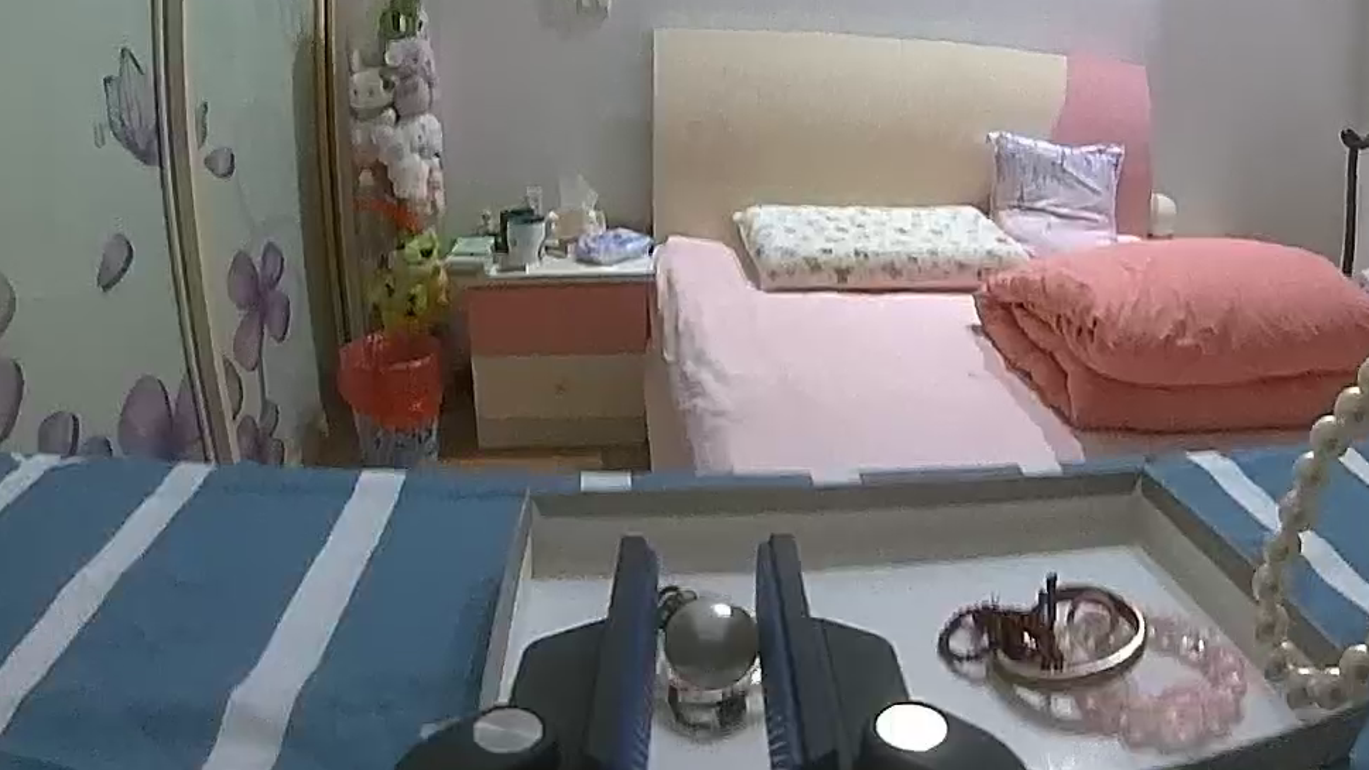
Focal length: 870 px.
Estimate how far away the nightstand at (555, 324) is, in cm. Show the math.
Physical size: about 45.7 cm
Edge pixels: (553, 259), (560, 445)
Apparent size = sqrt((560 - 553)^2 + (445 - 259)^2) = 186 px
Distance = focal length * physical size / apparent size = 870 * 45.7 / 186 = 213.8 cm
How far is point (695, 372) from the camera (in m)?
1.478
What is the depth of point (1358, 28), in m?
2.310
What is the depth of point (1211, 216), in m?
2.461
